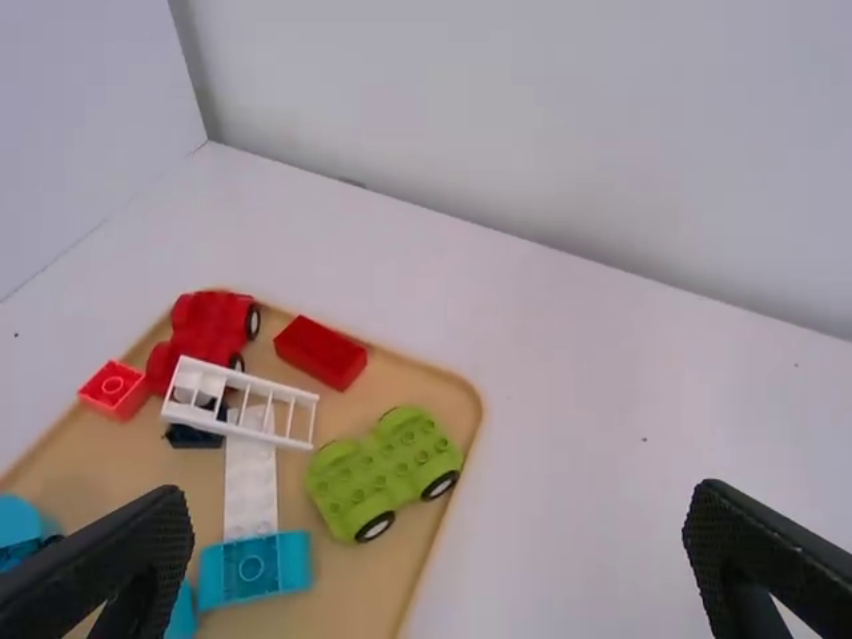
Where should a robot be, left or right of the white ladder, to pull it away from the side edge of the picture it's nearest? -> right
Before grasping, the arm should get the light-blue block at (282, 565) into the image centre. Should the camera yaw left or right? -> left
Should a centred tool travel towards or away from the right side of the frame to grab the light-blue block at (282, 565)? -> away from
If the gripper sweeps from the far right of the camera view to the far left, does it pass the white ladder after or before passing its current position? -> after
